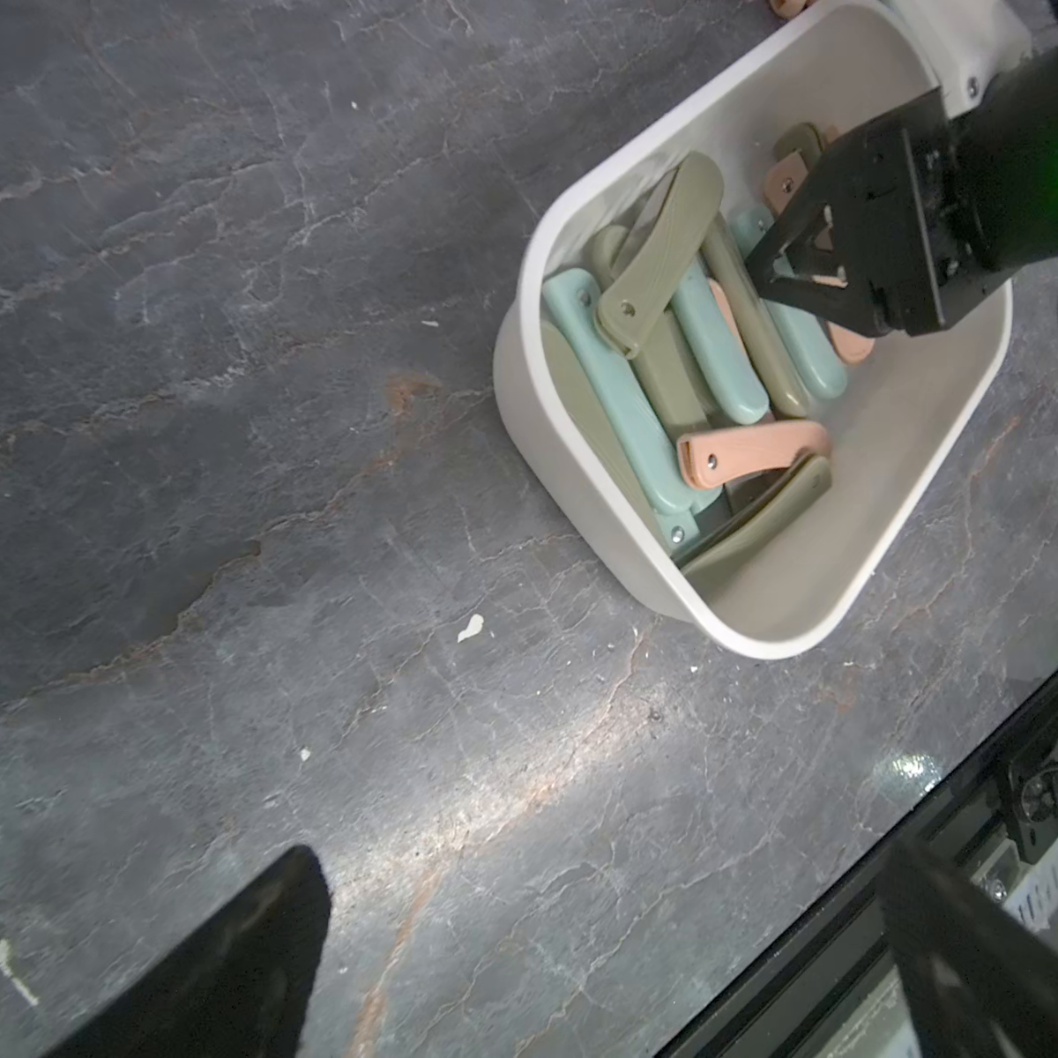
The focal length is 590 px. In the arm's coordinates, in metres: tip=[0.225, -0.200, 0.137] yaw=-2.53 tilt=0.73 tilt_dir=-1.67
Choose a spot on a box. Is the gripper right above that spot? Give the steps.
Box: pixel (763, 647)
Going straight down, the gripper lands at: (415, 710)
Gap right in the picture ≈ 0.098 m
Gap up in the picture ≈ 0.021 m
Picture right, in the arm's axes = (cos(yaw), sin(yaw)) = (cos(-2.53), sin(-2.53)) = (-0.819, -0.574)
Picture up, in the arm's axes = (-sin(yaw), cos(yaw)) = (0.574, -0.819)
Move = gap right * picture right + gap up * picture up = 0.098 * (-0.819, -0.574) + 0.021 * (0.574, -0.819) = (-0.068, -0.073) m
Goal = tip + move = (0.225, -0.200) + (-0.068, -0.073) = (0.157, -0.273) m
Length of the move = sqrt((-0.068)^2 + (-0.073)^2) = 0.100 m
Lined up (within 0.02 m)? 0.100 >= 0.02, so no
